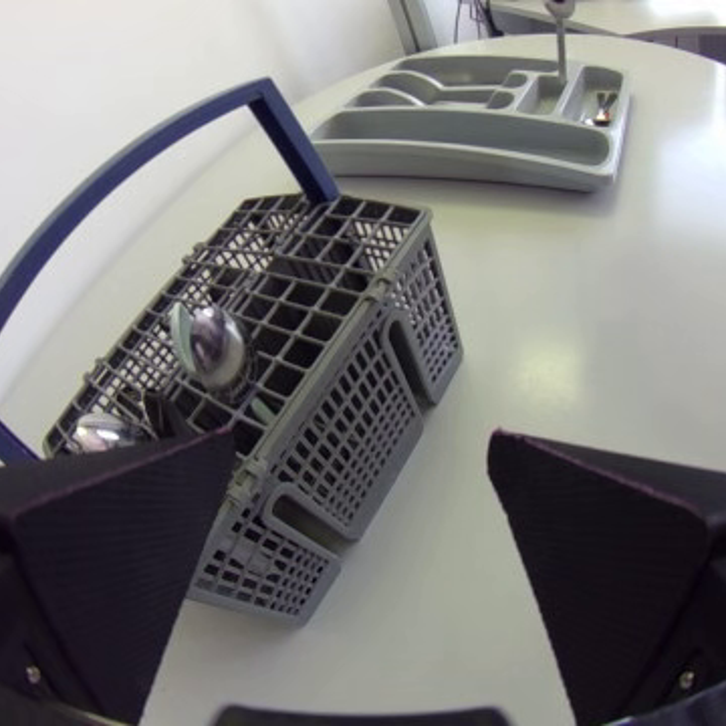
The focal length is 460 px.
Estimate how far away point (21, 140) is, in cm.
47.5
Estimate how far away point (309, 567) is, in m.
0.22
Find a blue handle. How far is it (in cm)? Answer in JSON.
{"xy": [255, 93], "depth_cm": 19.5}
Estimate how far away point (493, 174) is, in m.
0.41
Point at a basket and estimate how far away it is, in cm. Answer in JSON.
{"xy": [319, 269], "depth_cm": 22.6}
